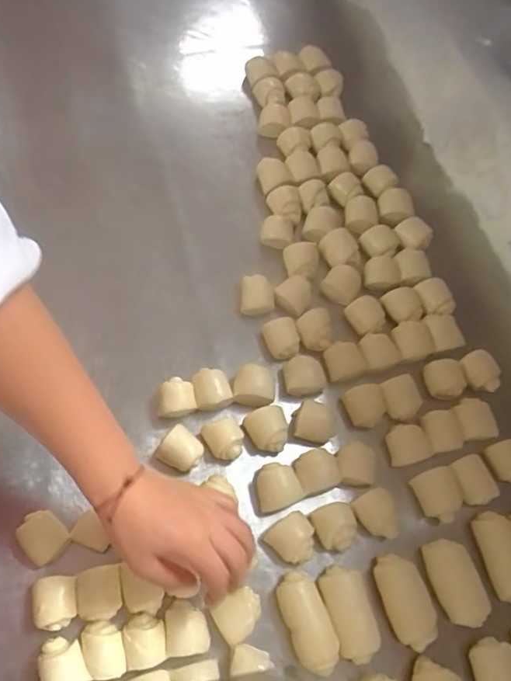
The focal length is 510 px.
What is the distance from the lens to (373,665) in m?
0.44

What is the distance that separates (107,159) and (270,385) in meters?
0.37

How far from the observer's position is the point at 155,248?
0.60 m

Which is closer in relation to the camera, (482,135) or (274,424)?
(274,424)

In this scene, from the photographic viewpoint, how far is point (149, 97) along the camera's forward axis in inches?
26.79

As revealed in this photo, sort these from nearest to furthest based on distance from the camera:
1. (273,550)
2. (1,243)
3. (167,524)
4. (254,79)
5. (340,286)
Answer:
(1,243)
(167,524)
(273,550)
(340,286)
(254,79)

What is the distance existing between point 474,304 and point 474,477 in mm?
239

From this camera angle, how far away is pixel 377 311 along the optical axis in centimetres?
57.2

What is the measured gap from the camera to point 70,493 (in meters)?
0.46

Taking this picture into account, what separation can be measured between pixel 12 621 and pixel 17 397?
0.745ft

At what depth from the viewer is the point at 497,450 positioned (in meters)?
0.52

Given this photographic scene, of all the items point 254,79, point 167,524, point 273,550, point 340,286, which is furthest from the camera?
point 254,79

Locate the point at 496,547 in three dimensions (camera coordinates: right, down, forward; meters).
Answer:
(0.215, 0.189, 0.482)

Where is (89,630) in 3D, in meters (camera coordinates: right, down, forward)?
(-0.138, 0.241, 0.393)

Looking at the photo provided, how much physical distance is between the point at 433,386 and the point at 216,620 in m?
0.32

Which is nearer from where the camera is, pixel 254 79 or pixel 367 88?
pixel 254 79

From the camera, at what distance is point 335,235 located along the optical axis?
606 millimetres

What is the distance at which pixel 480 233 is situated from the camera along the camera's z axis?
26.09 inches

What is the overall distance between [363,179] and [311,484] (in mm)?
379

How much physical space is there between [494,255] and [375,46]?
0.36 metres

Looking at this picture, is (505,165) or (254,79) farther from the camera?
(254,79)

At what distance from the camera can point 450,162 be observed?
0.67 meters

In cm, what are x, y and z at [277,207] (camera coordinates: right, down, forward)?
(2.2, -15.7, 63.5)
